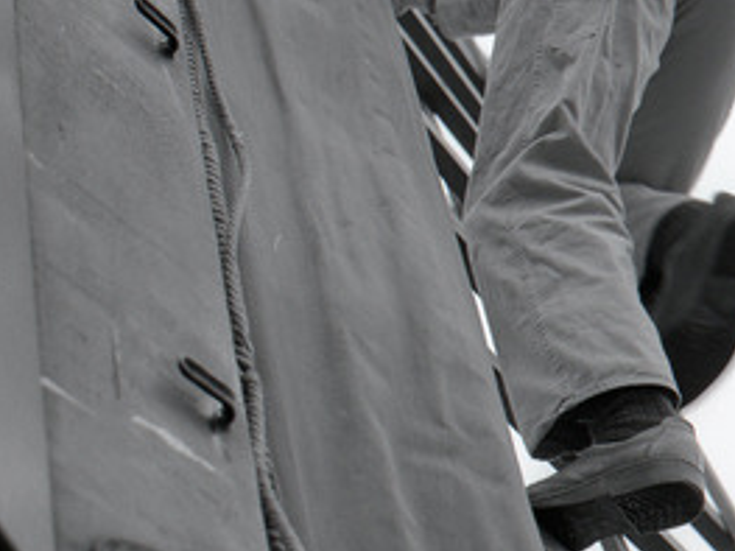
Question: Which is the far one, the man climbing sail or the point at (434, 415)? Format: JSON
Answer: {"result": "man climbing sail"}

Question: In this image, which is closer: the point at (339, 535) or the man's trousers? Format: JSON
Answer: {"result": "point at (339, 535)"}

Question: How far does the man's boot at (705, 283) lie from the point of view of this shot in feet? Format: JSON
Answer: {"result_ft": 13.8}

